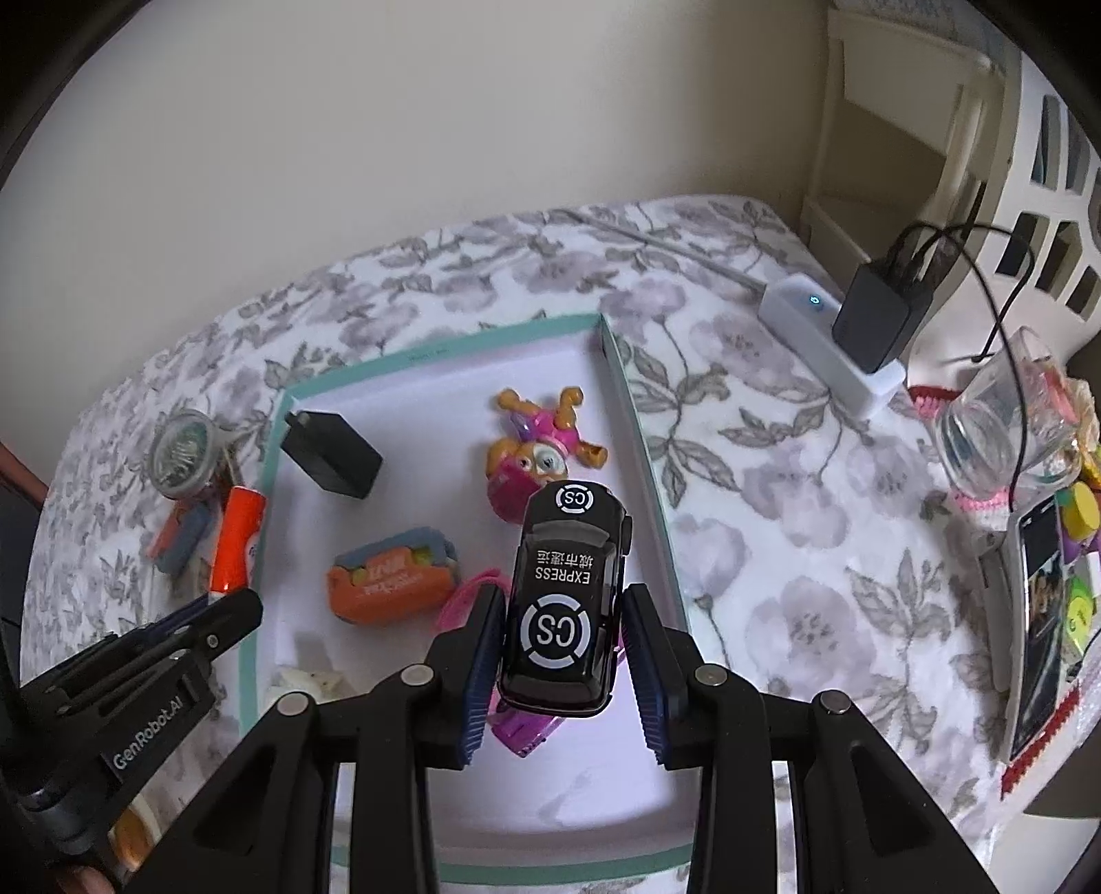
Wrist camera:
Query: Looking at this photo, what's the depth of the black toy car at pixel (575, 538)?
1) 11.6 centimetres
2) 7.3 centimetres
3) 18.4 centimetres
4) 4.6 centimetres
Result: 1
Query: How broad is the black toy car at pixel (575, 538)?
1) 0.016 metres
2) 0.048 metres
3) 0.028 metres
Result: 3
